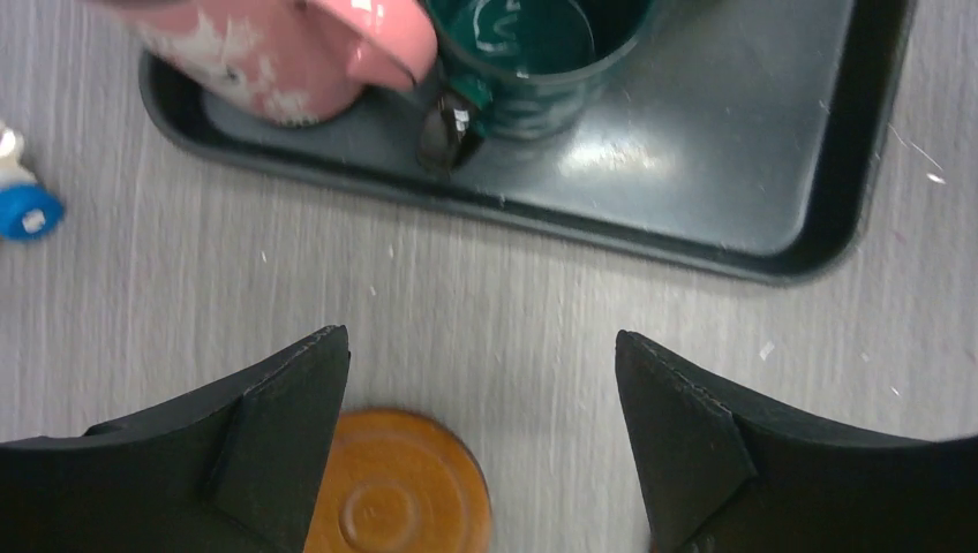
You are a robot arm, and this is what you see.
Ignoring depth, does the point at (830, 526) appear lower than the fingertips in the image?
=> yes
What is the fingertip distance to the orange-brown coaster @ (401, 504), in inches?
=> 5.5
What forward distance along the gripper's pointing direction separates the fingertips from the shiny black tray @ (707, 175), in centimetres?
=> 12.0
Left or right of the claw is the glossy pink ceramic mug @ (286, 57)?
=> left
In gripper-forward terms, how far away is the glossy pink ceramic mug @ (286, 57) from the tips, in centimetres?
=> 9.0
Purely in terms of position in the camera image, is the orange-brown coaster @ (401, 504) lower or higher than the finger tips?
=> lower
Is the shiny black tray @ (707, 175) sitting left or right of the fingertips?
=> right
